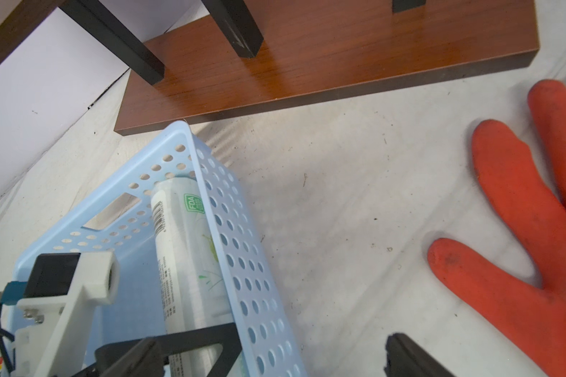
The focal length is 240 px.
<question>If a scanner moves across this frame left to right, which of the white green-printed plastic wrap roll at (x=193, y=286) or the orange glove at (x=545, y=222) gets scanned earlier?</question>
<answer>the white green-printed plastic wrap roll</answer>
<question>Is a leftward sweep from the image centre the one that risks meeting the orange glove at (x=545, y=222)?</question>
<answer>no</answer>
